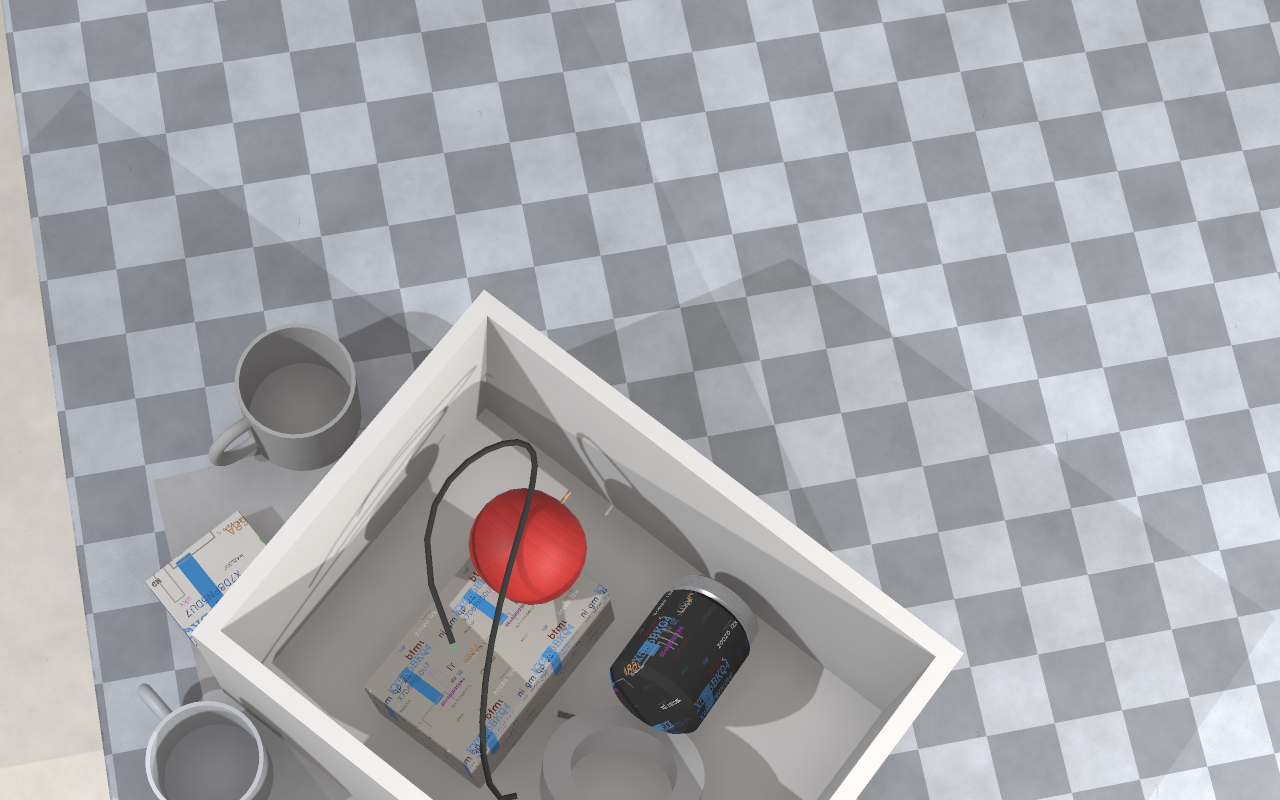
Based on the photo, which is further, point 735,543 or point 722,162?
point 722,162

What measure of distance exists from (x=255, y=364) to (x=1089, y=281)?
0.649 metres

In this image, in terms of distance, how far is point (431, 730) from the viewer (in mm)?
1687

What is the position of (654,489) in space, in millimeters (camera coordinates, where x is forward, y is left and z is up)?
(1705, -10, -63)

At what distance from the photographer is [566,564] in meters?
1.662

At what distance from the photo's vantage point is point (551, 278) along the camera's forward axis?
6.142ft

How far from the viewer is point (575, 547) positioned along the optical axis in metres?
1.667

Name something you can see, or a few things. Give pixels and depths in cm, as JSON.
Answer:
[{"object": "box", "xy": [452, 675], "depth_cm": 170.1}]

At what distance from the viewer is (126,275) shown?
1850 mm

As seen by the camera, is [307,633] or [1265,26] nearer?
[307,633]

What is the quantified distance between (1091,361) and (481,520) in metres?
0.518

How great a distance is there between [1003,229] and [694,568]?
371 millimetres

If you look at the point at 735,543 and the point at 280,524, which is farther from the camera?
the point at 280,524

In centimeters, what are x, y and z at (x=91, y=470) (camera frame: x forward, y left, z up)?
(180.5, 40.8, -5.2)

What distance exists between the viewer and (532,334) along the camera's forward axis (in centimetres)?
162.6

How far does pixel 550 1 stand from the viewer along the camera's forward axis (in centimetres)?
194.0

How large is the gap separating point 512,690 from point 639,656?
9.2 cm

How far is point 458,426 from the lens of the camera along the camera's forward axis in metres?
1.792
